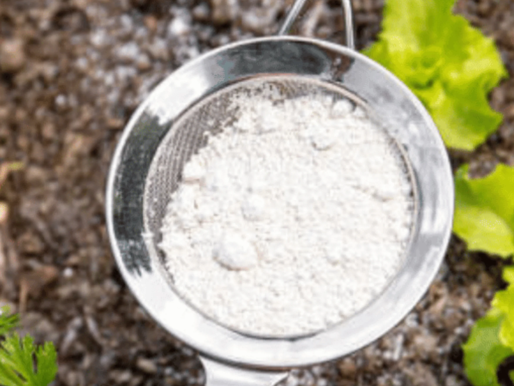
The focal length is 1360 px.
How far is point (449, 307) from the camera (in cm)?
33.4
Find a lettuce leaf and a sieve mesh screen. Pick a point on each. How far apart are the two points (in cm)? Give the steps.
Lettuce leaf: pixel (439, 52), depth: about 32.9 cm
Sieve mesh screen: pixel (216, 123), depth: about 31.3 cm
Offset in the image plane: about 5.6 cm
Depth offset = 32.9 - 31.3 = 1.6 cm
Total distance = sqrt(offset in the image plane^2 + depth offset^2) = sqrt(5.6^2 + 1.6^2) = 5.8 cm
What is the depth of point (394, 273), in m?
0.302
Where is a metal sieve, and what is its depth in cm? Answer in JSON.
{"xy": [210, 115], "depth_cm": 31.4}
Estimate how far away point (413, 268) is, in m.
0.302
